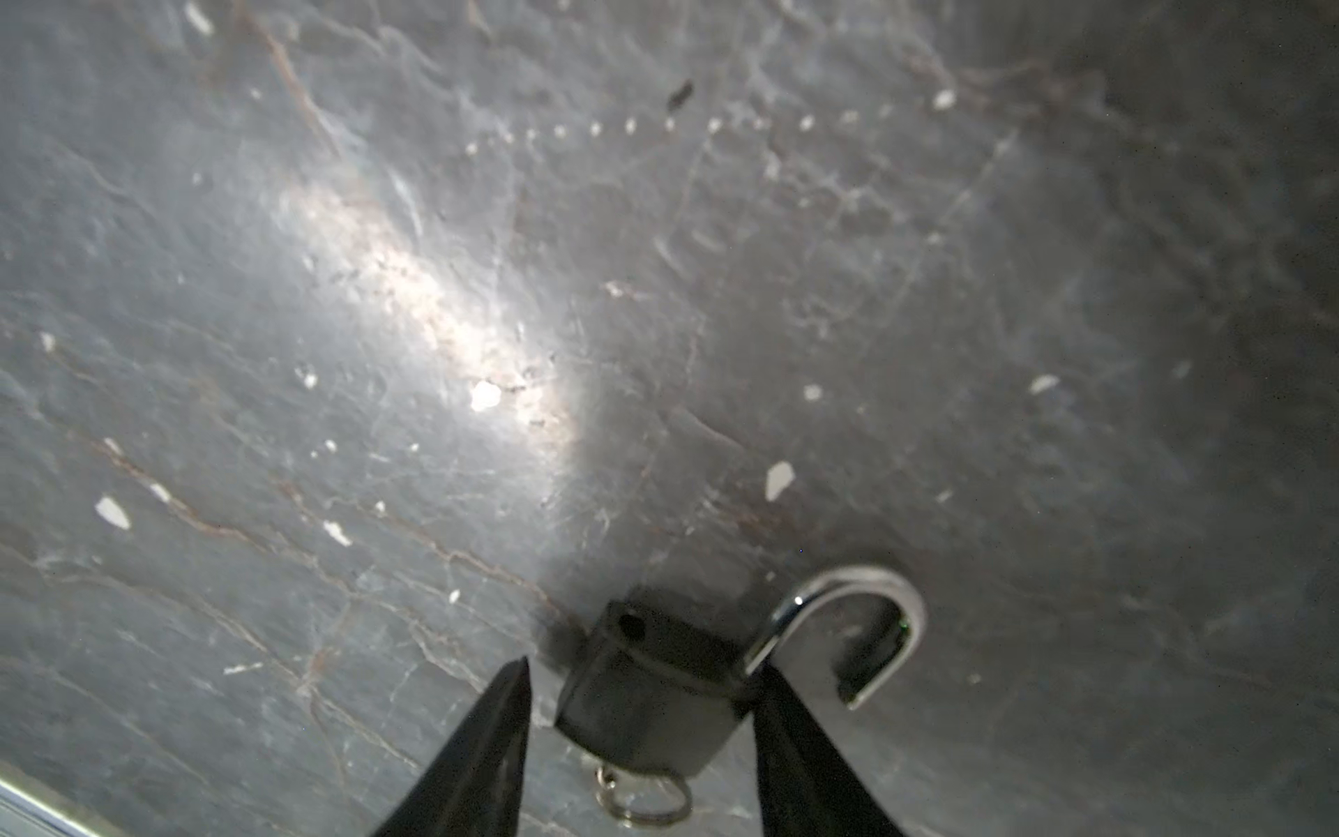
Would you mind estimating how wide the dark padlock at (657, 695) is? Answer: Roughly 1.3 in.
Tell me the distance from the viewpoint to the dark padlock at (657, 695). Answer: Roughly 3.4 in.
